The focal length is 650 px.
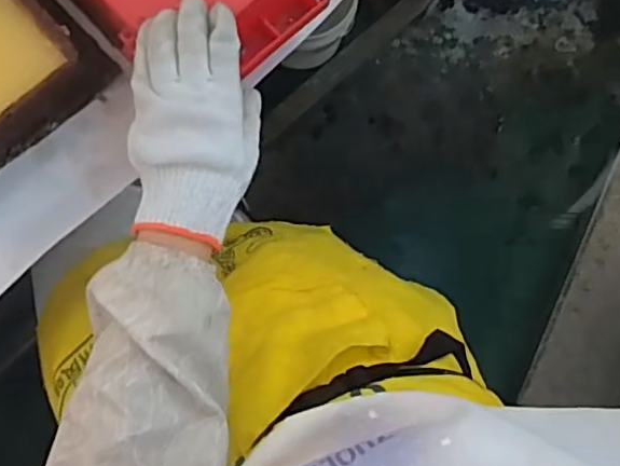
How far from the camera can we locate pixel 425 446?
0.314m

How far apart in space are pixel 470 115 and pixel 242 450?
45.64 inches

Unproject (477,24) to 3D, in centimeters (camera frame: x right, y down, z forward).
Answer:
(39.2, -48.9, 147.9)

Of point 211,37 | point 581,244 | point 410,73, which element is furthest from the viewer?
point 410,73

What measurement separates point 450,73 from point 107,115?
1.032 m

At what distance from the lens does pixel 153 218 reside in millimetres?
437

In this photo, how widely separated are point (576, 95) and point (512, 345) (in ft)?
1.996

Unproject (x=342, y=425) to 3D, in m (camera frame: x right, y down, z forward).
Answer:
(0.020, 0.115, 0.397)

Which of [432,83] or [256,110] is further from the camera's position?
[432,83]

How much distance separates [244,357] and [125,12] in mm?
281

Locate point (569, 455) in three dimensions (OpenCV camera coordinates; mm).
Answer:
(116, 99, 291)

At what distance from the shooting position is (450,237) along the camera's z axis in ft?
4.618

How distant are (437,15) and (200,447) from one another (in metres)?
1.275

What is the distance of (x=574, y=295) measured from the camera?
1271mm

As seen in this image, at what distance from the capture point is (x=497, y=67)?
1.468 metres

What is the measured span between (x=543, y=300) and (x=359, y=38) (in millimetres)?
663

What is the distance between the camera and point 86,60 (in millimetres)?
605

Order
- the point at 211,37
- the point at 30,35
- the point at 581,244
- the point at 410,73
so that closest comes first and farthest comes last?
the point at 211,37
the point at 30,35
the point at 581,244
the point at 410,73

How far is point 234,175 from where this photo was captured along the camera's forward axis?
45.2cm

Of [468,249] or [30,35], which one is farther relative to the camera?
[468,249]

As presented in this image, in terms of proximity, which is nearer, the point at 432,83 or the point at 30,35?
the point at 30,35

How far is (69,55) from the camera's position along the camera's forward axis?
54.0 cm

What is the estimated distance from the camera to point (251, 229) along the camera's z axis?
0.691 metres
